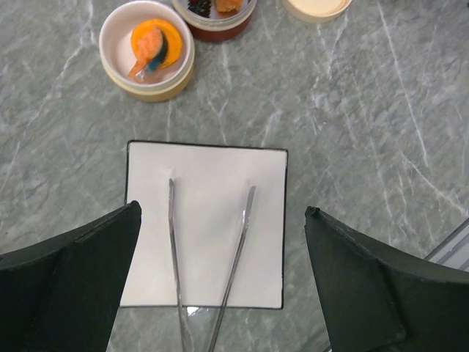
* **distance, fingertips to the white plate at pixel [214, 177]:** 24 cm
